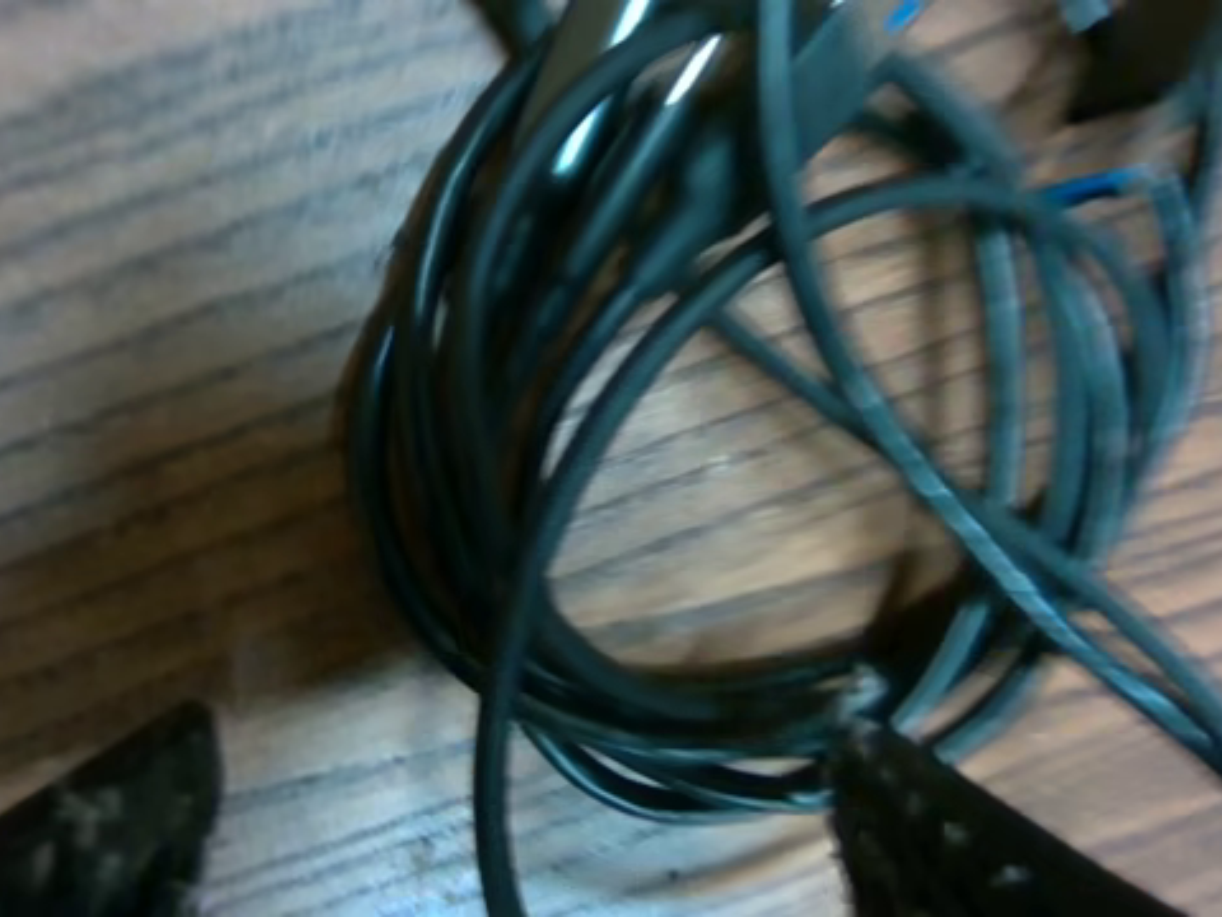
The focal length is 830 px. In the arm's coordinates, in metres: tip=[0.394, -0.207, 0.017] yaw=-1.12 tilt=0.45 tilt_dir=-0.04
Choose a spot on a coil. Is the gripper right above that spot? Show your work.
Coil: at (423, 485)
Spot straight below the gripper: (508, 710)
Offset right in the image ≈ -0.011 m
Offset up in the image ≈ 0.030 m
Image right, in the arm's axes = (cos(yaw), sin(yaw)) = (cos(-1.12), sin(-1.12)) = (0.436, -0.900)
Image up, in the arm's axes = (-sin(yaw), cos(yaw)) = (0.900, 0.436)
Move = offset right × image right + offset up × image up = -0.011 × (0.436, -0.900) + 0.030 × (0.900, 0.436) = (0.022, 0.023) m
New position = tip + move = (0.394, -0.207) + (0.022, 0.023) = (0.416, -0.184) m
Length of the move = √(0.022² + 0.023²) = 0.032 m
Lined up (within 0.02 m)? 0.032 ≥ 0.02, so no
